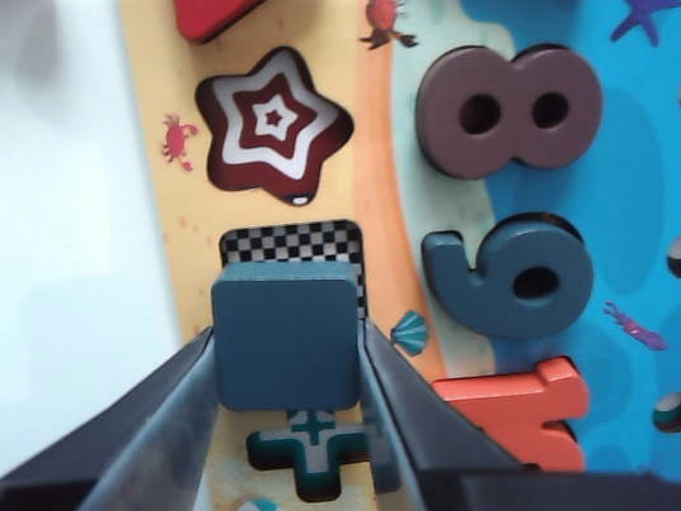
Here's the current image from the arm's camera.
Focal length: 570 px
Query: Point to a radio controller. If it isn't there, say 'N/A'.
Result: N/A
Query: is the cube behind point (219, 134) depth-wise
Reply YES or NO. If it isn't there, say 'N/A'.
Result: NO
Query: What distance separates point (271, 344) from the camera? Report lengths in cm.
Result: 11.4 centimeters
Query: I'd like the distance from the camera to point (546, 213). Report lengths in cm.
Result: 14.7 centimeters
